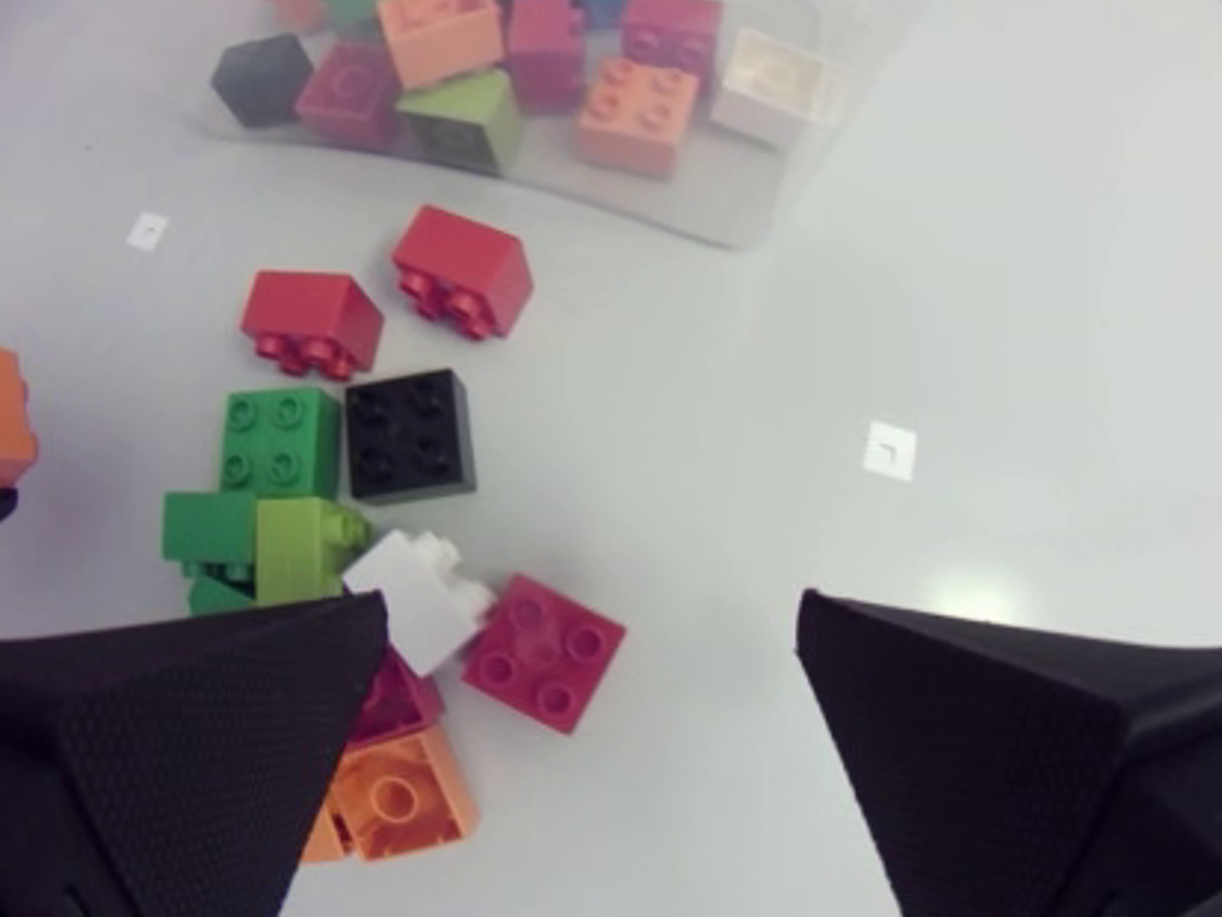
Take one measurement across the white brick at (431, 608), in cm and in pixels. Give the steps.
True size ≈ 3.3 cm
Endpoints: (376, 539), (463, 648)
Size in the image = √((463 − 376)² + (648 − 539)²) = 139 px
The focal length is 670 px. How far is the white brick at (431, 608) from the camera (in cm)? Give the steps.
Distance = focal length × true size ÷ size in the image = 670 × 3.3 ÷ 139 = 15.9 cm
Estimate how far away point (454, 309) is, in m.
0.177
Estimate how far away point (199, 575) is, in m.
0.159
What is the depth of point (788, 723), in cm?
17.2
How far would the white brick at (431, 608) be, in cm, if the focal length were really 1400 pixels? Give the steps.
Distance = focal length × true size ÷ size in the image = 1400 × 3.3 ÷ 139 = 33.2 cm
